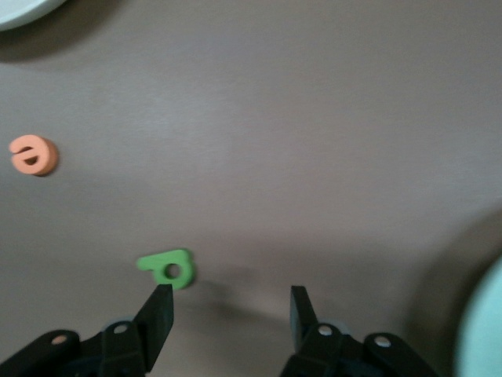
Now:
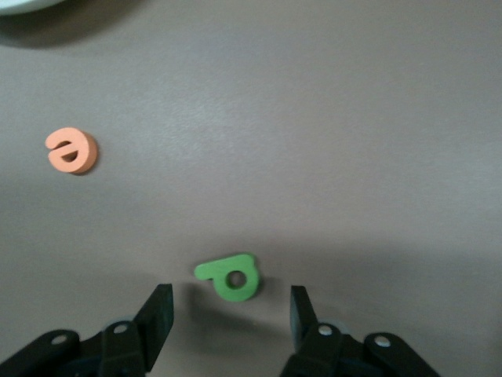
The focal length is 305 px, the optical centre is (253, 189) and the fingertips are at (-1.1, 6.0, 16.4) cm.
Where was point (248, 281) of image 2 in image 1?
[183, 272]
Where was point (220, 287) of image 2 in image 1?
[158, 277]
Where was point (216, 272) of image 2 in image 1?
[155, 264]
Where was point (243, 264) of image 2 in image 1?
[179, 258]
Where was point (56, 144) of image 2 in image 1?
[18, 149]
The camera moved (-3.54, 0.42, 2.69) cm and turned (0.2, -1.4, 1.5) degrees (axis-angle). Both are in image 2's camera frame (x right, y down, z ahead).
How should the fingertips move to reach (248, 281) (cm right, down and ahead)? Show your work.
Match in image 1: (183, 272)
Lens distortion: small
Corrected for the turn = (183, 272) rotated by (-0.2, 1.4, -1.5) degrees = (193, 274)
Parallax in x = 193 − 248 = -55 px
Pixels from centre = 193 − 253 = -60 px
Depth = (focal length × move right − pixels from centre × move ahead) / parallax = (305 × (-3.54) − (-60) × 2.69) / (-55) = (-1079.7 − (-161.4)) / (-55) = -918.3 / (-55) = 16.7 cm
Right of the camera = (x − centre x) × depth / focal length = (248 − 253) × 16.7 / 305 = -0.3 cm
Down from the camera = (y − centre y) × depth / focal length = (281 − 189) × 16.7 / 305 = 5.0 cm
Offset = (right, down, depth) − fingertips = (-0.3, 5.0, 16.7) − (-1.1, 6.0, 16.4) = (0.8, -1.0, 0.3) cm
Between the fingers? yes
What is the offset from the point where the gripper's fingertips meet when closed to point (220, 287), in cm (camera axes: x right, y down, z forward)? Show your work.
Match in image 1: (158, 277)
Lens distortion: small
Corrected for the turn = (158, 277) rotated by (-0.2, 1.4, -1.5) degrees = (168, 280)
Parallax in x = 168 − 220 = -52 px
Pixels from centre = 168 − 253 = -85 px
Depth = (focal length × move right − pixels from centre × move ahead) / parallax = (305 × (-3.54) − (-85) × 2.69) / (-52) = (-1079.7 − (-228.65)) / (-52) = -851.05 / (-52) = 16.4 cm
Right of the camera = (x − centre x) × depth / focal length = (220 − 253) × 16.4 / 305 = -1.8 cm
Down from the camera = (y − centre y) × depth / focal length = (287 − 189) × 16.4 / 305 = 5.3 cm
Offset = (right, down, depth) − fingertips = (-1.8, 5.3, 16.4) − (-1.1, 6.0, 16.4) = (-0.7, -0.7, 0.0) cm
Between the fingers? yes
